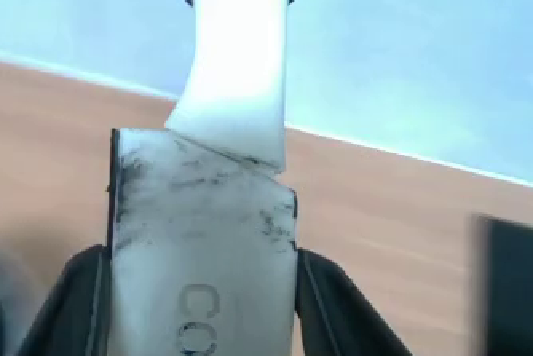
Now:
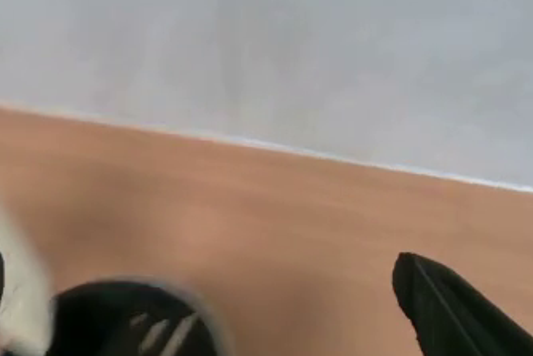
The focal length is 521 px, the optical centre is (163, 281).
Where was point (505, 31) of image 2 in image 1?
out of view
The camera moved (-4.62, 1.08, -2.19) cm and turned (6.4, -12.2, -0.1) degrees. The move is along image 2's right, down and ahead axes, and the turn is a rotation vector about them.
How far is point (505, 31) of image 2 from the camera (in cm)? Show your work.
Match in image 1: out of view, so can't triangulate
Depth by eye ≈ 50.5 cm
